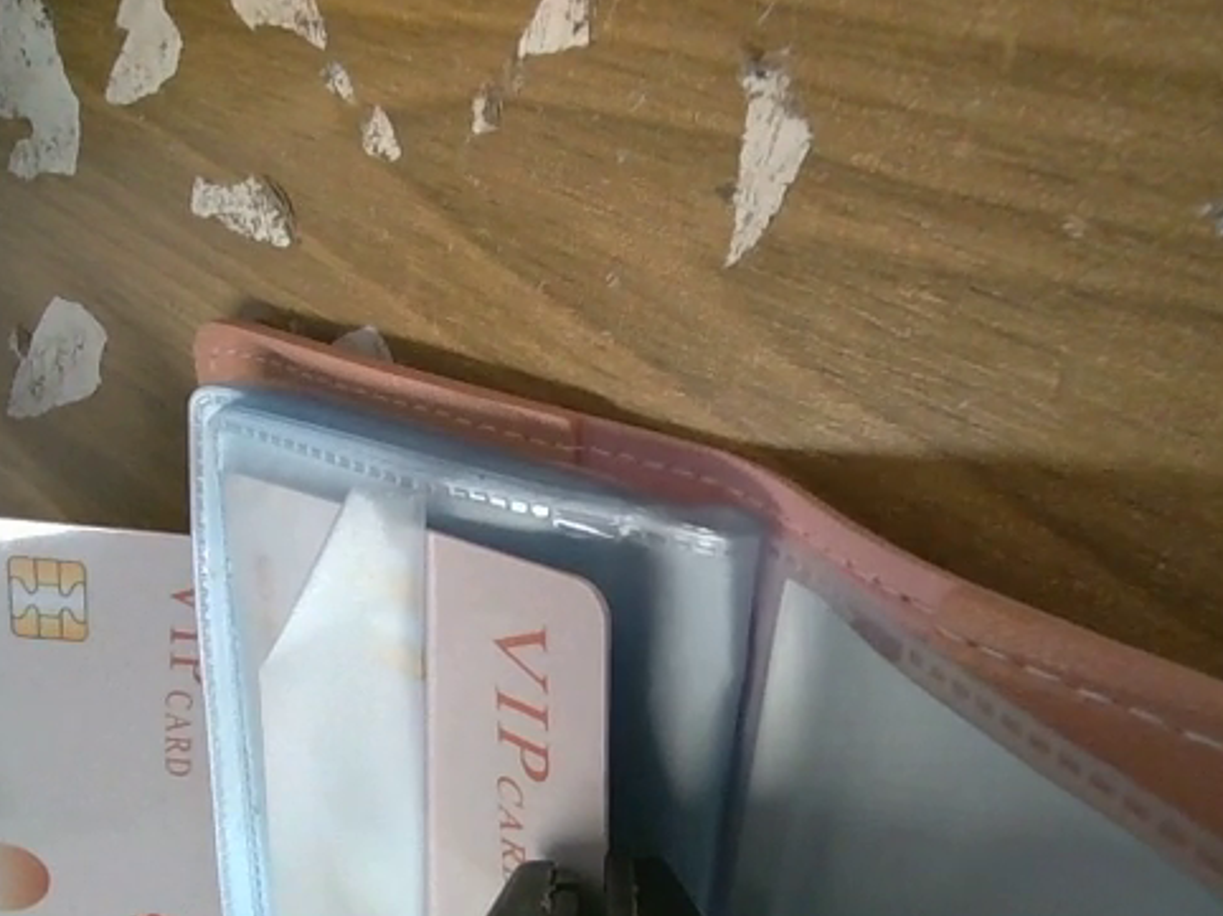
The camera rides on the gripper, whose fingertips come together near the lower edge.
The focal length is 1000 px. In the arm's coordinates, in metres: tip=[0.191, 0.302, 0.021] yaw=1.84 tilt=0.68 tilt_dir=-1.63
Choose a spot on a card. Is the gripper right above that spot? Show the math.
Card: pixel (19, 655)
Spot straight below the gripper: (595, 913)
Error right in the picture ≈ -0.077 m
Error up in the picture ≈ 0.016 m
Picture right, in the arm's axes = (cos(yaw), sin(yaw)) = (cos(1.84), sin(1.84)) = (-0.266, 0.964)
Picture up, in the arm's axes = (-sin(yaw), cos(yaw)) = (-0.964, -0.266)
Move = error right × picture right + error up × picture up = -0.077 × (-0.266, 0.964) + 0.016 × (-0.964, -0.266) = (0.005, -0.078) m
New position = tip + move = (0.191, 0.302) + (0.005, -0.078) = (0.196, 0.224) m
Distance to move = √(0.005² + (-0.078)²) = 0.078 m
Lined up (within 0.02 m)? 0.078 ≥ 0.02, so no
